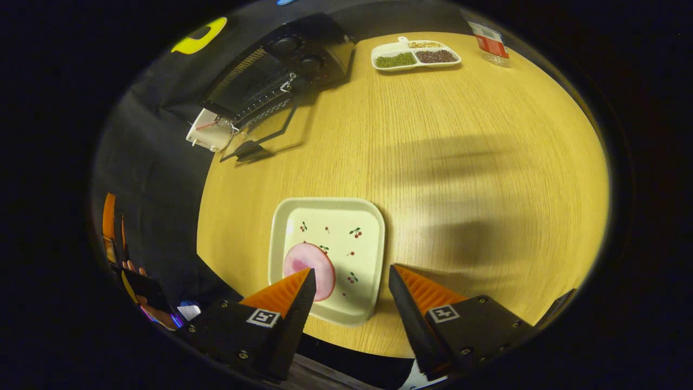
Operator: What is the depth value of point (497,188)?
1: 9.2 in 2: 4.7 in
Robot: 2
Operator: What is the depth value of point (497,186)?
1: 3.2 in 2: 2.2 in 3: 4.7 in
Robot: 3
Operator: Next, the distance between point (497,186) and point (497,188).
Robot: 0.1 in
